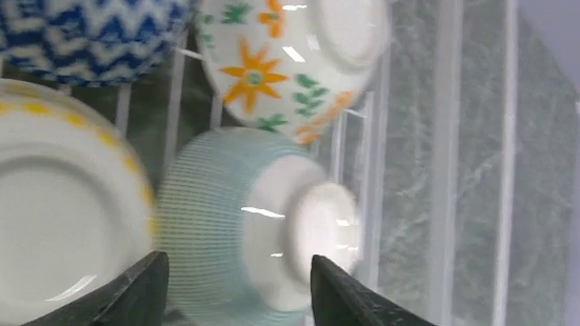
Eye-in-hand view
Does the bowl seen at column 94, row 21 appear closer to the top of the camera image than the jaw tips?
yes
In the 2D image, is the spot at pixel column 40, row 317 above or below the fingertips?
below
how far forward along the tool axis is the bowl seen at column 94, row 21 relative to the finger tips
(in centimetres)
6.4
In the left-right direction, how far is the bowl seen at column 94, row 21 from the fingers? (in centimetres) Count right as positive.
-5.5
